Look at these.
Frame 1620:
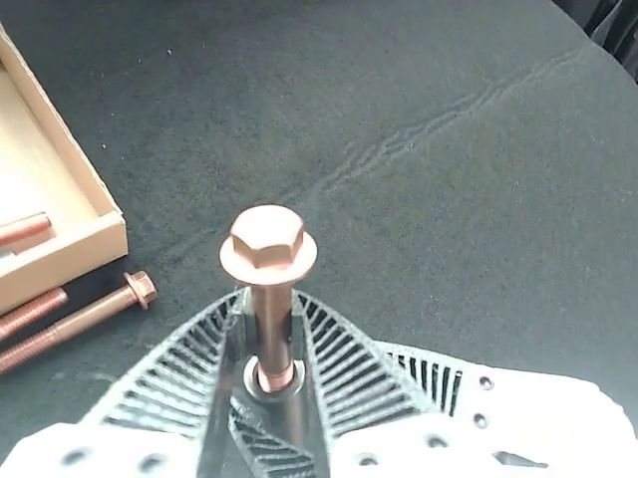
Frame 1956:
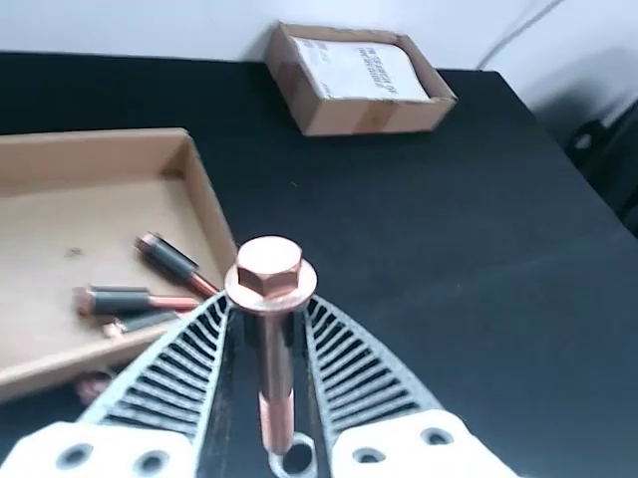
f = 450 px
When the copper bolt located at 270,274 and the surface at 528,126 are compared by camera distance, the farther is the surface at 528,126.
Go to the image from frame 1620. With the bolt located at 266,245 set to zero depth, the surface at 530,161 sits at two hundred seventy-eight millimetres.
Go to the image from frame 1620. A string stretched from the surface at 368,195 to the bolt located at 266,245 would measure two hundred nine millimetres.
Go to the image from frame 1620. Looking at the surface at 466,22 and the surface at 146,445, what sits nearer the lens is the surface at 146,445.
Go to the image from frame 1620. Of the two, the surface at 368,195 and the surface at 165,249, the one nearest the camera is the surface at 165,249.
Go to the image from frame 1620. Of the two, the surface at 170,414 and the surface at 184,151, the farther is the surface at 184,151.
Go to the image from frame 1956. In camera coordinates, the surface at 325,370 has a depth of one hundred millimetres.
